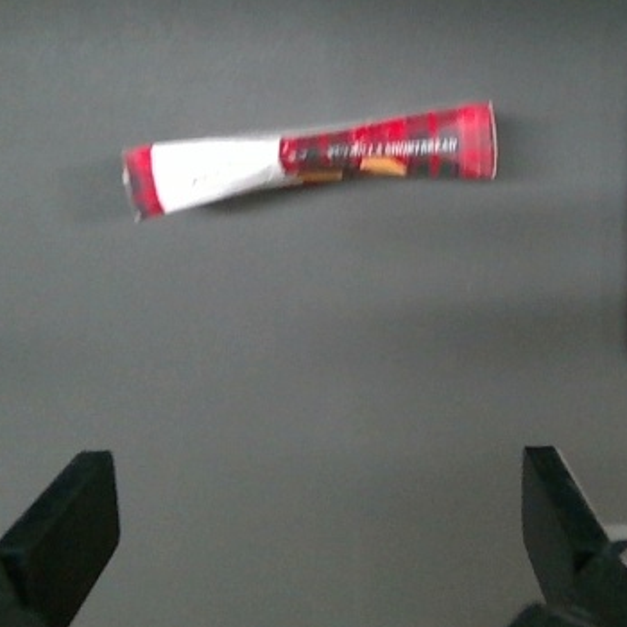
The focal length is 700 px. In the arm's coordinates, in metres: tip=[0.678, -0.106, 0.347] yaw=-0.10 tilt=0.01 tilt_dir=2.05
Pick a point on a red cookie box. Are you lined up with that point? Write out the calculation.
Red cookie box: at (314, 156)
Going straight down, the gripper lands at: (347, 229)
Error right in the image ≈ -0.015 m
Error up in the image ≈ 0.058 m
Image right, in the arm's axes = (cos(yaw), sin(yaw)) = (cos(-0.10), sin(-0.10)) = (0.995, -0.100)
Image up, in the arm's axes = (-sin(yaw), cos(yaw)) = (0.100, 0.995)
Move = error right × image right + error up × image up = -0.015 × (0.995, -0.100) + 0.058 × (0.100, 0.995) = (-0.009, 0.059) m
Target = tip + move = (0.678, -0.106) + (-0.009, 0.059) = (0.669, -0.047) m
Length of the move = √((-0.009)² + 0.059²) = 0.060 m
Lined up (within 0.02 m)? 0.060 ≥ 0.02, so no
